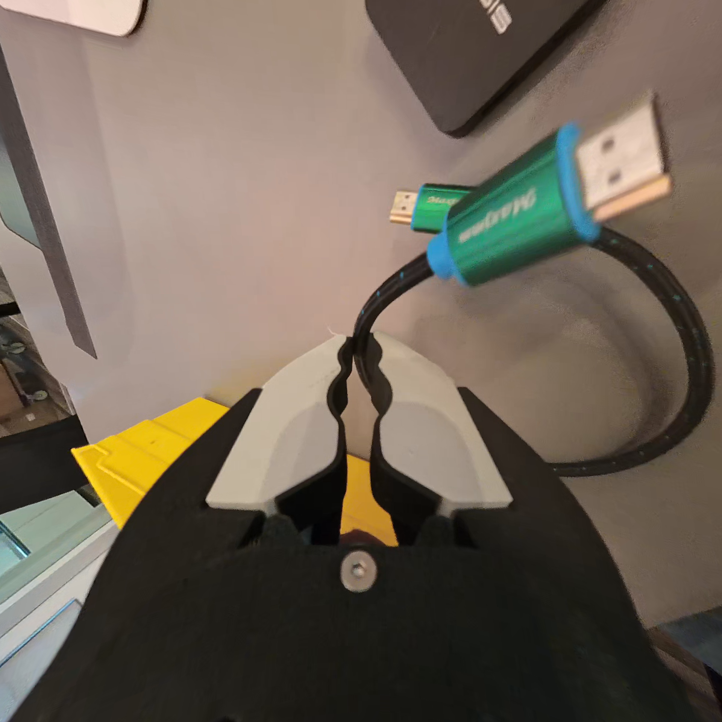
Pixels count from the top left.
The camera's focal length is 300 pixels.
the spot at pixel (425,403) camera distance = 0.088 m
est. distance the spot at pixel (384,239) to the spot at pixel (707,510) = 0.202 m
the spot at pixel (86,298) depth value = 0.340 m
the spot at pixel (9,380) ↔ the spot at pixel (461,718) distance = 4.073 m
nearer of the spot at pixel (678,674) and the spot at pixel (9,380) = The spot at pixel (678,674)
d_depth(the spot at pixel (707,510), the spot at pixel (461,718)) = 0.107 m
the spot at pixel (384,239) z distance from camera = 0.158 m
